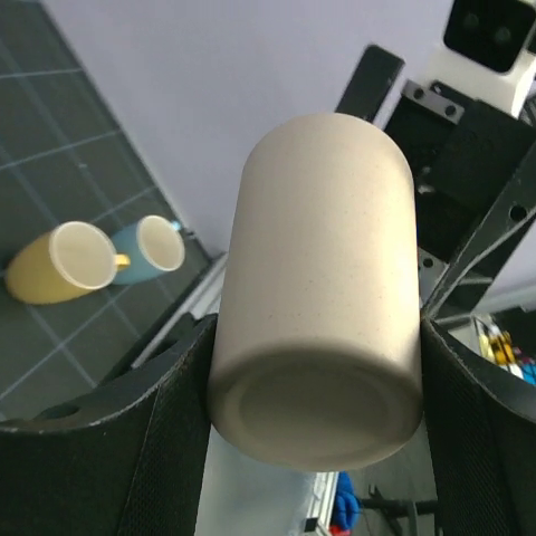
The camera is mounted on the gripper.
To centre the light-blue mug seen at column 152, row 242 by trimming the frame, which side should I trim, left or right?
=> right
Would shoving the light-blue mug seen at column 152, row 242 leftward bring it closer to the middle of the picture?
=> no
